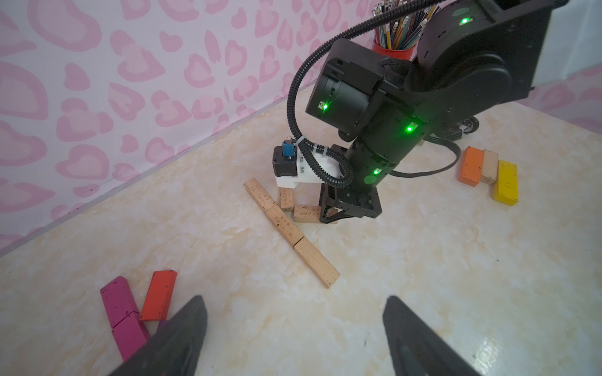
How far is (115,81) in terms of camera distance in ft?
1.183

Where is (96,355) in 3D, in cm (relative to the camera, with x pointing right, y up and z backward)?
(-25.7, -20.5, -27.2)

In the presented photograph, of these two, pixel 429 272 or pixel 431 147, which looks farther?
pixel 431 147

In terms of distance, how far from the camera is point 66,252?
356 millimetres

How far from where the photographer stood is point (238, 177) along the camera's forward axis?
430 millimetres

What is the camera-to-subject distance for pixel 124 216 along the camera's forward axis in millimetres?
390

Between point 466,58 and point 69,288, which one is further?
point 69,288

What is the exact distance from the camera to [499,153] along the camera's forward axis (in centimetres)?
43.6

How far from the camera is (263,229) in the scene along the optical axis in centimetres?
36.3

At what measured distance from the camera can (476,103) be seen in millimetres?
146

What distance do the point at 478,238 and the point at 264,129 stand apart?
456 mm

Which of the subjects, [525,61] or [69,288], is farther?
[69,288]

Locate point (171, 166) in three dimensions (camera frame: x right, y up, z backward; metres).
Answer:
(-0.268, 0.041, -0.457)

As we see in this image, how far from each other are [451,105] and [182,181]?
1.456 ft

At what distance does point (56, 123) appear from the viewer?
34.1 centimetres

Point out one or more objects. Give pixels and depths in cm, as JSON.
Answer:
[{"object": "red block", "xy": [159, 299], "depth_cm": 29.3}]

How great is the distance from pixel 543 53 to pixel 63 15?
51.5 cm

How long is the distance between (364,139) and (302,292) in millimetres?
216
